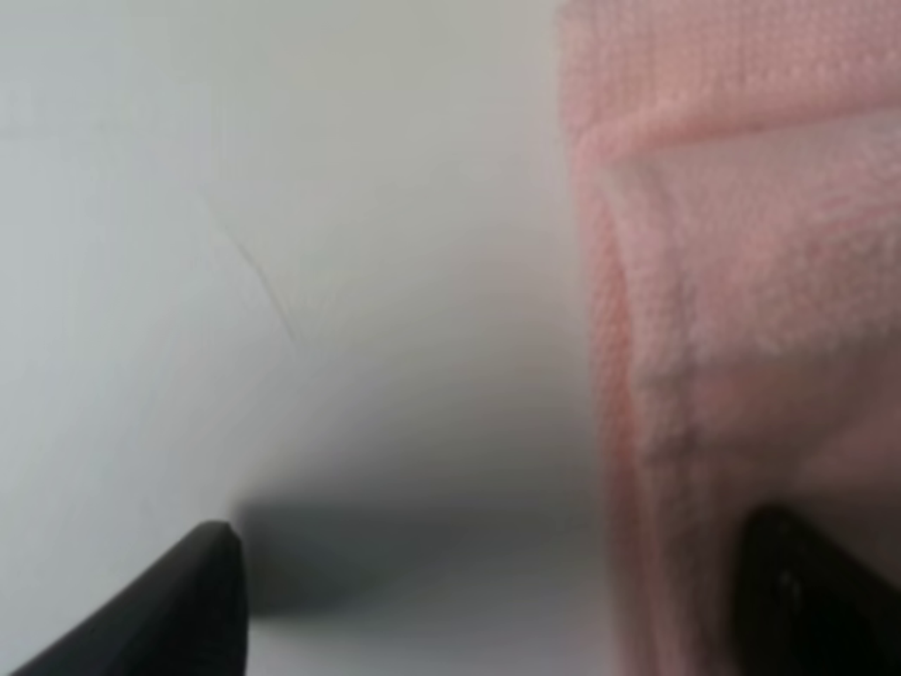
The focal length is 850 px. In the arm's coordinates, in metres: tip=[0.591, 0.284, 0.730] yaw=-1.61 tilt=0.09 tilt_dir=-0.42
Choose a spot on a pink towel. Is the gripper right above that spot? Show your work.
Pink towel: at (734, 126)
Spot straight below the gripper: (482, 551)
Gap right in the picture ≈ 0.031 m
Gap up in the picture ≈ 0.059 m
Picture right, in the arm's axes = (cos(yaw), sin(yaw)) = (cos(-1.61), sin(-1.61)) = (-0.039, -0.999)
Picture up, in the arm's axes = (-sin(yaw), cos(yaw)) = (0.999, -0.039)
Move = gap right × picture right + gap up × picture up = 0.031 × (-0.039, -0.999) + 0.059 × (0.999, -0.039) = (0.058, -0.033) m
Goal = tip + move = (0.591, 0.284) + (0.058, -0.033) = (0.649, 0.251) m
Length of the move = √(0.058² + (-0.033)²) = 0.067 m
Lined up (within 0.02 m)? 0.067 ≥ 0.02, so no
